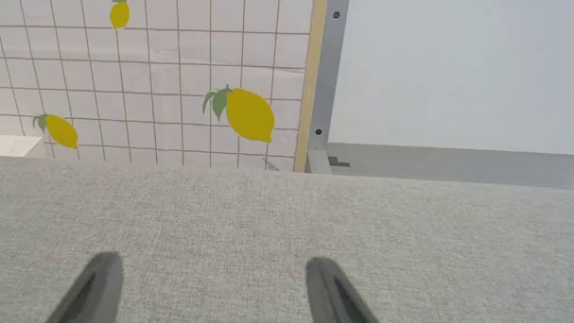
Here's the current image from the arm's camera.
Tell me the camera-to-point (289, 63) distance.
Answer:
73.2 centimeters
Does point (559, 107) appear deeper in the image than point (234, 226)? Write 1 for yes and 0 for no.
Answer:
1
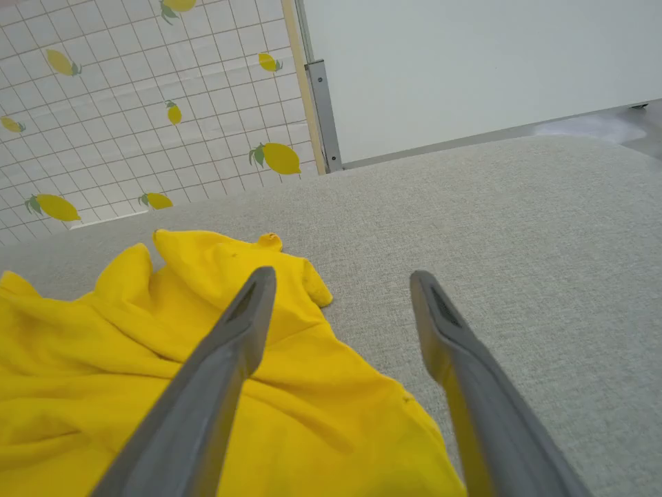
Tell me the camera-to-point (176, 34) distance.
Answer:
65.6 centimeters
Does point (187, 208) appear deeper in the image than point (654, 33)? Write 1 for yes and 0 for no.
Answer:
0
